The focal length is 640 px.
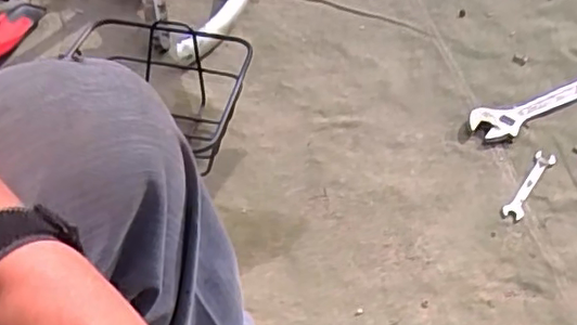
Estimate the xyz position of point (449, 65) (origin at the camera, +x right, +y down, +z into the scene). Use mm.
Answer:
(271, -163, 1061)

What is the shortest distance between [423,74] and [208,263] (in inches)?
25.76

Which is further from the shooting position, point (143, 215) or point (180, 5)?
point (180, 5)

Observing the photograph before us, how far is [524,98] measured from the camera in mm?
1006

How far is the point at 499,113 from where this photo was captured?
0.978 meters

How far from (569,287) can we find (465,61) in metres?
0.424

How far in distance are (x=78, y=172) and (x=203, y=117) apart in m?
0.672

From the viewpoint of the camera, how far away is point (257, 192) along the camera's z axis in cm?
91.2

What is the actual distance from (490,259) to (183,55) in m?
0.572

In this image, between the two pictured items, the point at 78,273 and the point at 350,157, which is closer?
the point at 78,273

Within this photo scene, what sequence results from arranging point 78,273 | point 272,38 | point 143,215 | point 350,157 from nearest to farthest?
point 78,273 < point 143,215 < point 350,157 < point 272,38

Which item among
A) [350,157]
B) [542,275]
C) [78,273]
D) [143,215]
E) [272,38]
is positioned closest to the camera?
[78,273]

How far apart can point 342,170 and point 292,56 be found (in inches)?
10.57

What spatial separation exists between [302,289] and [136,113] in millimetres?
508

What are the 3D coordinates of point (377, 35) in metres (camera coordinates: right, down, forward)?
(0.155, -0.221, 1.100)

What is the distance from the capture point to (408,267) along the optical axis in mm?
837

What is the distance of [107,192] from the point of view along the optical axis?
331 millimetres

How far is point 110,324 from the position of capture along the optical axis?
0.232 meters

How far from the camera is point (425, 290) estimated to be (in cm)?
81.2

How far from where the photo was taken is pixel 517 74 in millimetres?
1039

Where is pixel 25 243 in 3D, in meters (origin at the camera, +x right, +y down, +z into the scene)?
(-0.100, 0.031, 0.248)

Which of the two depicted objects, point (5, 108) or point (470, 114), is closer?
point (5, 108)

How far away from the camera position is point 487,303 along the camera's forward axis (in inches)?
31.47
